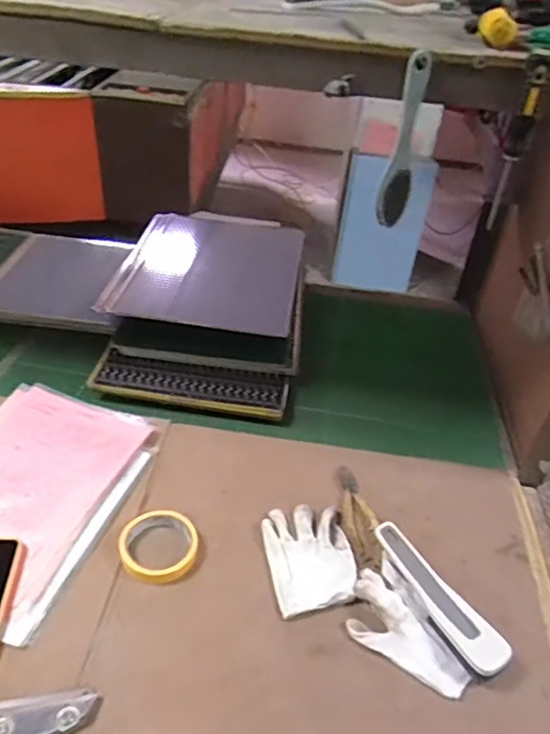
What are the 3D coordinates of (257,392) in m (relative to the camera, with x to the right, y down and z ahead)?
(-0.030, 0.043, 0.985)

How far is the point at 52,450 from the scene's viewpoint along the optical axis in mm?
814

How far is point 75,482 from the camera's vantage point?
77.4 centimetres

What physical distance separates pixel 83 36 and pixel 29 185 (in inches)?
73.49

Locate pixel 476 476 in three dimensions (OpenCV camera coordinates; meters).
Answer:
(0.302, 0.164, 0.858)

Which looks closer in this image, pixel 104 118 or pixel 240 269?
pixel 240 269

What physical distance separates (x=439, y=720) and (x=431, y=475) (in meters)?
0.34

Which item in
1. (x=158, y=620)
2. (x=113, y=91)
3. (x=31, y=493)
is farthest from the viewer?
(x=113, y=91)

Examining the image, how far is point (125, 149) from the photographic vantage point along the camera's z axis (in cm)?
221.9

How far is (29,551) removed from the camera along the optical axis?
0.70 m

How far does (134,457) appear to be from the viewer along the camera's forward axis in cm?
82.4

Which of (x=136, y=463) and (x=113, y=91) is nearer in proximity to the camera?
(x=136, y=463)

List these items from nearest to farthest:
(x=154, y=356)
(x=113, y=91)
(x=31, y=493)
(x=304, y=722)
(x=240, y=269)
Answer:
(x=304, y=722) < (x=31, y=493) < (x=154, y=356) < (x=240, y=269) < (x=113, y=91)

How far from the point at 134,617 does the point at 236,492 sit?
21.1cm

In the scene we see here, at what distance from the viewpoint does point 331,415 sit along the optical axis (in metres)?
1.02

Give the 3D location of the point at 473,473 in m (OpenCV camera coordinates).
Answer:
(0.299, 0.160, 0.863)

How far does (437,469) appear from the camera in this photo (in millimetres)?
865

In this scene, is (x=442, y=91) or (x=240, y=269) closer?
(x=442, y=91)

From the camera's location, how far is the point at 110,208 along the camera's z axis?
233.1 cm

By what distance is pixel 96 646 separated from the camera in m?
0.63

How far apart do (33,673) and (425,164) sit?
2531mm

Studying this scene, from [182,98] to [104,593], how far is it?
193.3 cm

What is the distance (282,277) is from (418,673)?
2.600 ft
